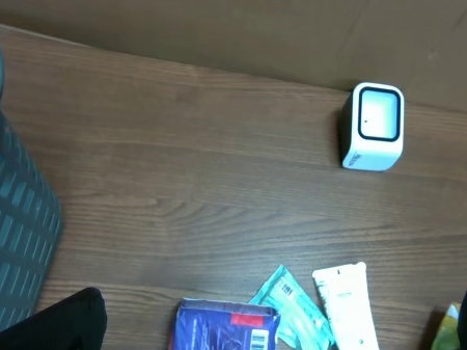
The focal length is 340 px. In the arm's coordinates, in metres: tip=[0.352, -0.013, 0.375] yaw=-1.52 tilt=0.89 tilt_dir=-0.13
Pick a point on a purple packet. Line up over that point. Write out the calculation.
Purple packet: pixel (223, 343)
Going straight down, the gripper lands at: (212, 326)
Offset right in the image ~ 0.014 m
Offset up in the image ~ -0.017 m
Image right, in the arm's axes = (cos(yaw), sin(yaw)) = (cos(-1.52), sin(-1.52)) = (0.051, -0.999)
Image up, in the arm's axes = (-sin(yaw), cos(yaw)) = (0.999, 0.051)
Move = offset right * image right + offset up * image up = 0.014 * (0.051, -0.999) + (-0.017) * (0.999, 0.051) = (-0.016, -0.015) m
Goal = tip + move = (0.352, -0.013) + (-0.016, -0.015) = (0.336, -0.028) m
Distance to move = sqrt((-0.016)**2 + (-0.015)**2) = 0.022 m
Lined up before the move (within 0.02 m)? 0.022 >= 0.02, so no
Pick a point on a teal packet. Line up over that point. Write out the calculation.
Teal packet: pixel (306, 332)
Going straight down, the gripper lands at: (212, 326)
Offset right in the image ~ 0.122 m
Offset up in the image ~ -0.005 m
Image right, in the arm's axes = (cos(yaw), sin(yaw)) = (cos(-1.52), sin(-1.52)) = (0.051, -0.999)
Image up, in the arm's axes = (-sin(yaw), cos(yaw)) = (0.999, 0.051)
Move = offset right * image right + offset up * image up = 0.122 * (0.051, -0.999) + (-0.005) * (0.999, 0.051) = (0.001, -0.122) m
Goal = tip + move = (0.352, -0.013) + (0.001, -0.122) = (0.353, -0.135) m
Distance to move = sqrt(0.001**2 + (-0.122)**2) = 0.122 m
Lined up before the move (within 0.02 m)? 0.122 >= 0.02, so no
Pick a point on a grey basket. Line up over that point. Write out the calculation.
Grey basket: pixel (1, 206)
Going straight down, the gripper lands at: (212, 326)
Offset right in the image ~ -0.188 m
Offset up in the image ~ 0.088 m
Image right, in the arm's axes = (cos(yaw), sin(yaw)) = (cos(-1.52), sin(-1.52)) = (0.051, -0.999)
Image up, in the arm's axes = (-sin(yaw), cos(yaw)) = (0.999, 0.051)
Move = offset right * image right + offset up * image up = -0.188 * (0.051, -0.999) + 0.088 * (0.999, 0.051) = (0.078, 0.192) m
Goal = tip + move = (0.352, -0.013) + (0.078, 0.192) = (0.430, 0.179) m
Distance to move = sqrt(0.078**2 + 0.192**2) = 0.207 m
Lined up before the move (within 0.02 m)? 0.207 >= 0.02, so no
